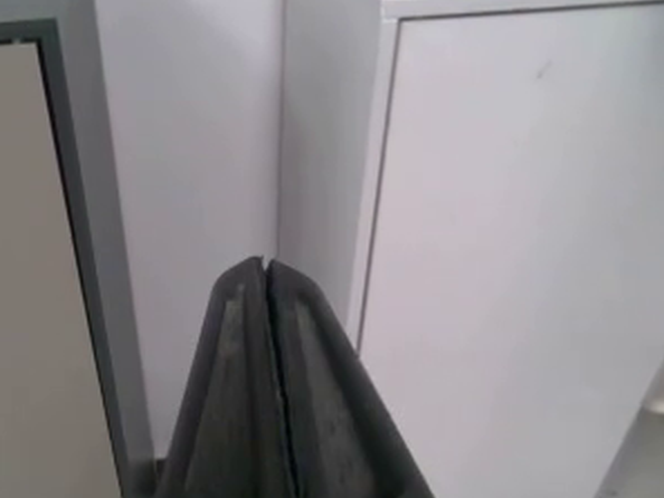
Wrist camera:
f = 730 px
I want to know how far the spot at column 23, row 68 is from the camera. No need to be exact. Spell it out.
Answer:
Thirty-six centimetres.
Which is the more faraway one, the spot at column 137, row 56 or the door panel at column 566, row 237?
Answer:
The spot at column 137, row 56.
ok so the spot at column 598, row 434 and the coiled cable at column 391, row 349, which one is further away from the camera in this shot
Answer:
No coiled cable in this image.
